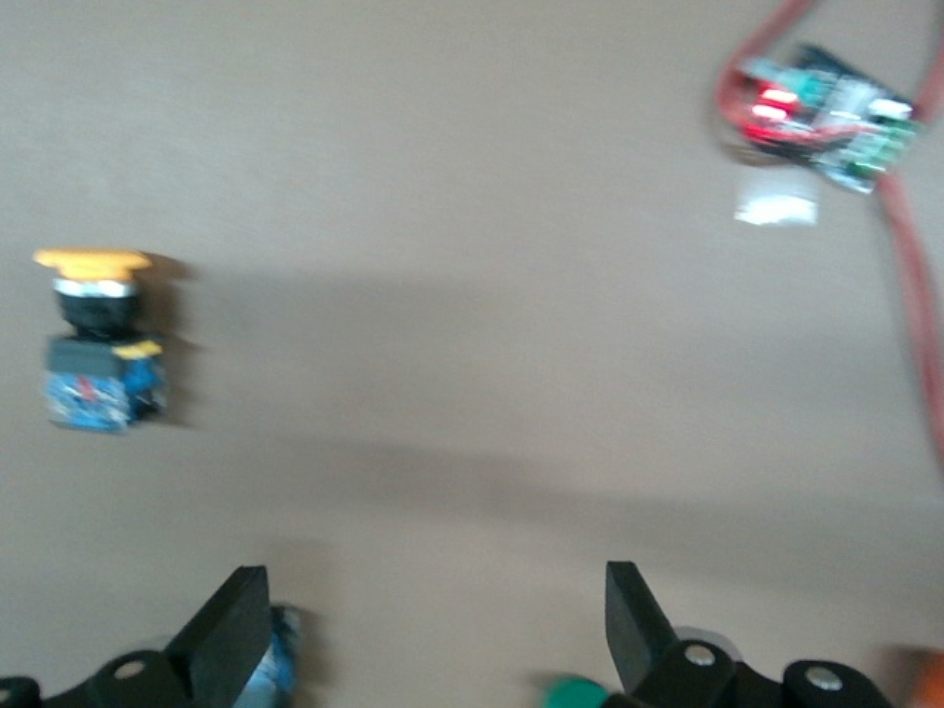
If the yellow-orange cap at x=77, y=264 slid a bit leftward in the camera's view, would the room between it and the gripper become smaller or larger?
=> Larger
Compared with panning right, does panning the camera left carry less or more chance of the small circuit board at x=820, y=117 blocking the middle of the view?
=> Less
